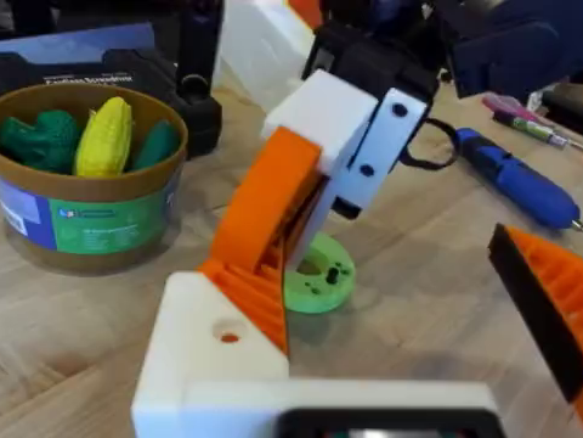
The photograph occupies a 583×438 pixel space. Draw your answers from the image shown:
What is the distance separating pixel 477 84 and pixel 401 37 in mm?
58

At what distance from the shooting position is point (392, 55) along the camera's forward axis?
0.208m

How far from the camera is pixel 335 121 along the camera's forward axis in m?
0.177

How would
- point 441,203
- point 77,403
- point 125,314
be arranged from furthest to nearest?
point 441,203 → point 125,314 → point 77,403

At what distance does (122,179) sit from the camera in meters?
0.284

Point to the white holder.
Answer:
(203, 364)

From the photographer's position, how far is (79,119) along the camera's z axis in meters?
0.367

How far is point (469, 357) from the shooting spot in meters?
0.360

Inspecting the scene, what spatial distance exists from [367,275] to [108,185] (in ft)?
0.777

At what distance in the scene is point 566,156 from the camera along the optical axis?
2.445 ft

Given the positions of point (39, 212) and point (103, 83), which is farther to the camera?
point (103, 83)

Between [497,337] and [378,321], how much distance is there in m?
0.109

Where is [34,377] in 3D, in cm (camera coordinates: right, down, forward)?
(-15.8, 9.7, 26.9)

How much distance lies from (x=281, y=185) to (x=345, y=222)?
1.083 feet

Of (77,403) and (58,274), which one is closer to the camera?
(77,403)

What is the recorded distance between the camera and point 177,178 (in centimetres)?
33.9

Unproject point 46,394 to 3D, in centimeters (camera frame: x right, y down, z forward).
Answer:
(-14.7, 10.5, 26.3)

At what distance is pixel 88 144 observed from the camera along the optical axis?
315 mm
